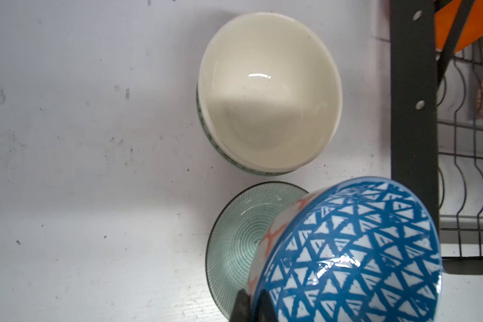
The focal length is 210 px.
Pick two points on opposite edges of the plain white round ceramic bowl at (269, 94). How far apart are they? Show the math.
Real size ≈ 11.4 cm
Opposite edges: (197, 93), (342, 93)
Size in pixels = 342 - 197 = 145 px
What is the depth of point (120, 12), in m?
0.21
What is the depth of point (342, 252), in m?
0.15
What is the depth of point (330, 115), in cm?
17.4
